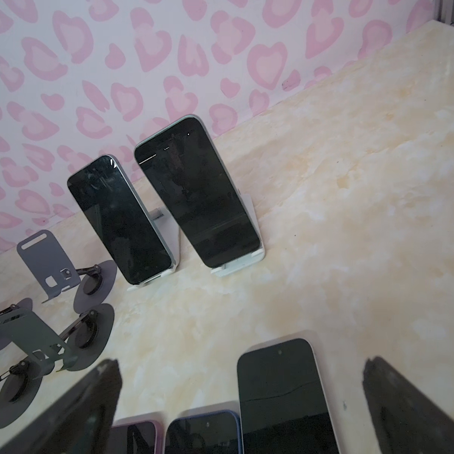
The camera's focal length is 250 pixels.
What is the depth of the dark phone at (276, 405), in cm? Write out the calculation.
Real size ≈ 6.8 cm
Opposite edges: (240, 414), (323, 394)
Size in the image = √((323 − 240)² + (414 − 394)²) = 85 px
Distance from the camera = focal length × real size ÷ size in the image = 250 × 6.8 ÷ 85 = 20.0 cm
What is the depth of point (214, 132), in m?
0.541
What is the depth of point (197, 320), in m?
0.286
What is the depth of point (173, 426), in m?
0.224
